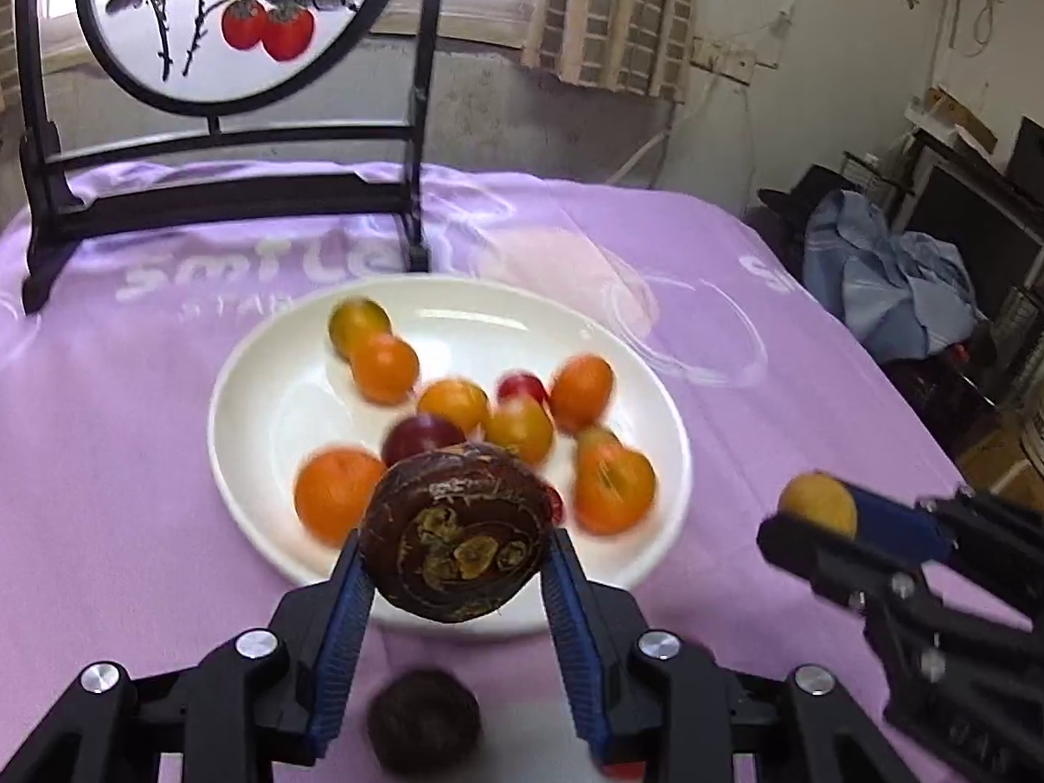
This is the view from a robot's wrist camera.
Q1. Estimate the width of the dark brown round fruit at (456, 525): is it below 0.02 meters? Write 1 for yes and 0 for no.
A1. 0

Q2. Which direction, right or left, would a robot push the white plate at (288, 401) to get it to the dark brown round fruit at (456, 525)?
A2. right

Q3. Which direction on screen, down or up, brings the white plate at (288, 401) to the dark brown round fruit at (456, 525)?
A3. down

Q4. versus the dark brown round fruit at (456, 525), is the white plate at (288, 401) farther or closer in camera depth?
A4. farther

